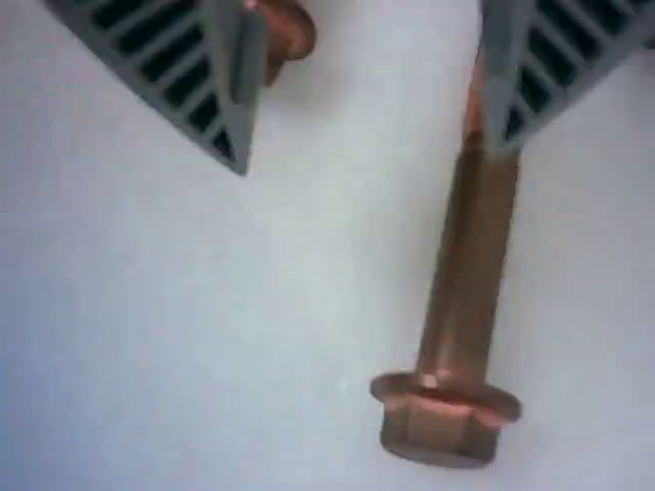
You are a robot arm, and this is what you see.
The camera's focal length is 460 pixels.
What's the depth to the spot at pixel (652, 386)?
around 4.7 cm
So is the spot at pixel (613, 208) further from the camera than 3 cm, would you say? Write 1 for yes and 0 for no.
1
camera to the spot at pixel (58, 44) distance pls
around 5.8 cm
